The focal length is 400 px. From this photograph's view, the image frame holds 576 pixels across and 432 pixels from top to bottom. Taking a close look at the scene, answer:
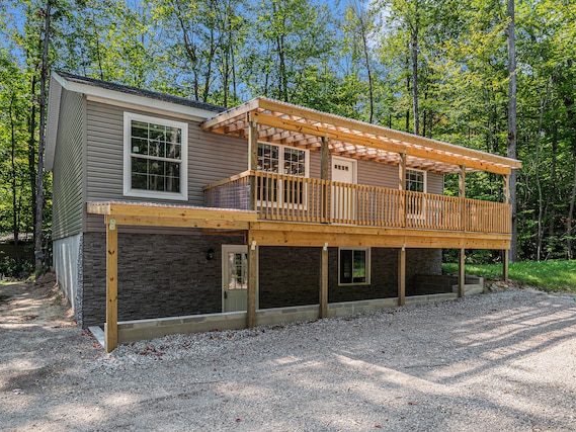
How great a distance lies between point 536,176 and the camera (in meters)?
21.7

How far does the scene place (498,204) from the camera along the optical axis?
1306 centimetres

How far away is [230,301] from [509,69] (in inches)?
656

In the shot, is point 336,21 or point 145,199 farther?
point 336,21

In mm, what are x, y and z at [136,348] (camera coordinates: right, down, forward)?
(-2397, 2093, 6306)

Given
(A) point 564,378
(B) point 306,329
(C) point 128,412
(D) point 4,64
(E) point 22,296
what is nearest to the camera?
(C) point 128,412

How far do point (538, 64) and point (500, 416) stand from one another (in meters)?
20.6

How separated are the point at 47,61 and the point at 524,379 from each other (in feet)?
65.4

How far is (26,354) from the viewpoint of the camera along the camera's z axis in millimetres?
6308

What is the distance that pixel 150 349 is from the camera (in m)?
6.31

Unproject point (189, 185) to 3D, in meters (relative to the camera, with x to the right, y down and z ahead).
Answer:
(-2.29, -0.71, 9.32)

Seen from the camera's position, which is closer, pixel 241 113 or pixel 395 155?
pixel 241 113

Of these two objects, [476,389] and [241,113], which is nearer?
[476,389]

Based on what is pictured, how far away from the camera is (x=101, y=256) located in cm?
829

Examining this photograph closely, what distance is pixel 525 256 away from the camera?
948 inches

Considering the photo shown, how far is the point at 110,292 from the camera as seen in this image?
6.29 meters

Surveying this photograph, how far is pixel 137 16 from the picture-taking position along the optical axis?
22472mm

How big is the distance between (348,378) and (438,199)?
749 cm

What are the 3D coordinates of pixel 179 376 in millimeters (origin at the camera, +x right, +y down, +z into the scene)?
(-1443, 2144, 5323)

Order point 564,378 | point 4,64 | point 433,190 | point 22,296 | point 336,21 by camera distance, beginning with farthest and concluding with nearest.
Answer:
point 336,21 > point 4,64 > point 433,190 > point 22,296 > point 564,378

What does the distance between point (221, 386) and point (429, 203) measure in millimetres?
8164

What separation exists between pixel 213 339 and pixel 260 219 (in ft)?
8.14

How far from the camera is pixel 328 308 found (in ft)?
29.8
